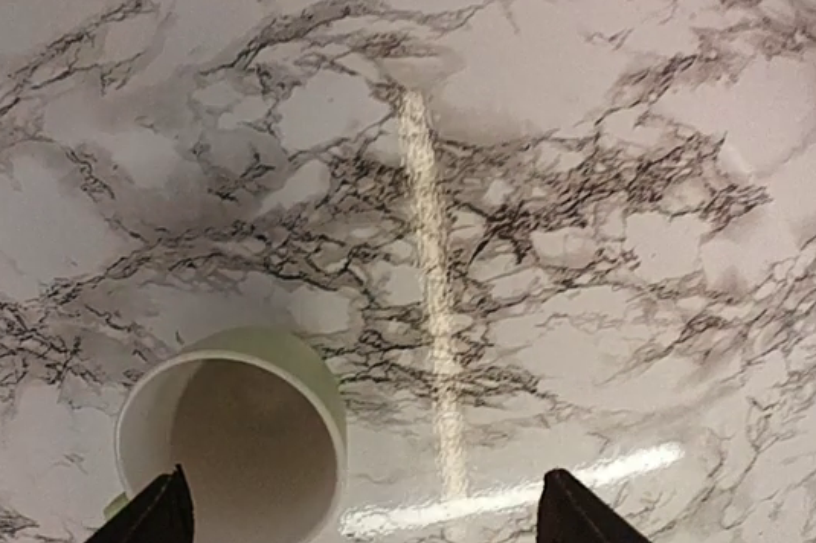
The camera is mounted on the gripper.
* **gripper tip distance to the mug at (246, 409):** 172 millimeters
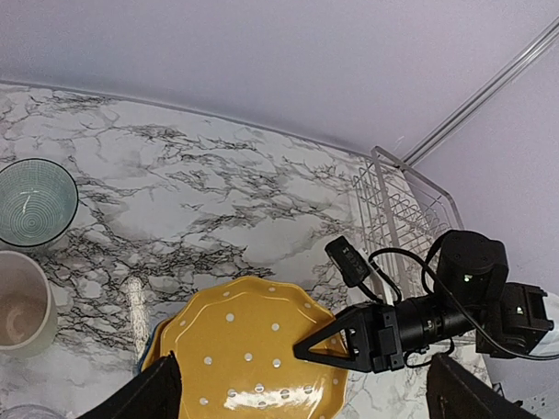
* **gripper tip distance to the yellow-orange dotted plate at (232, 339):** 220 millimeters
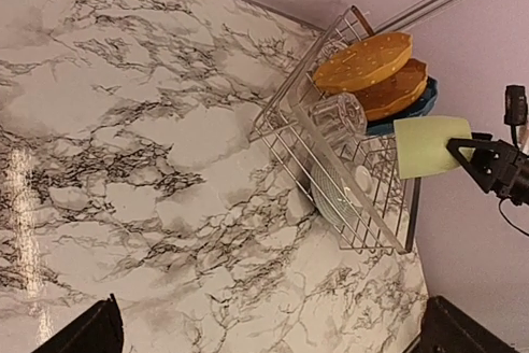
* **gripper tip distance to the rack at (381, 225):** 409 millimeters
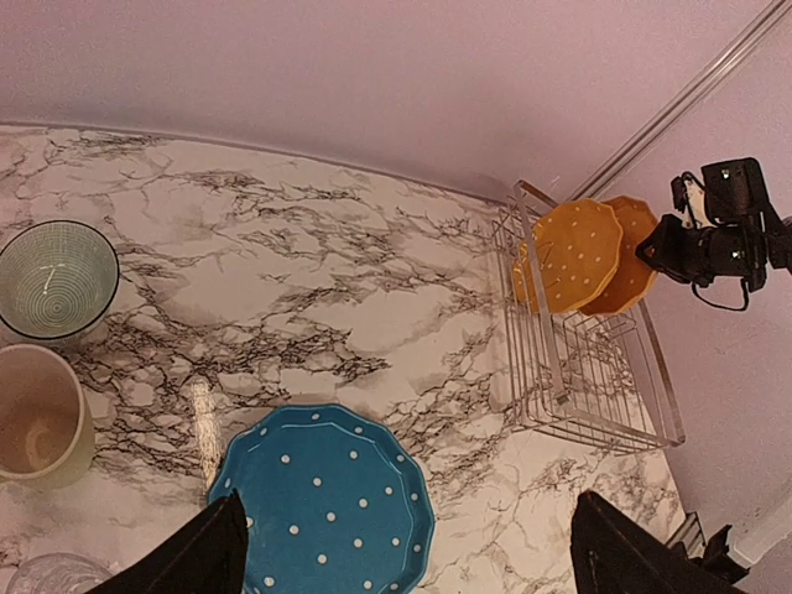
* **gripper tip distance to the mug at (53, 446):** 306 millimeters
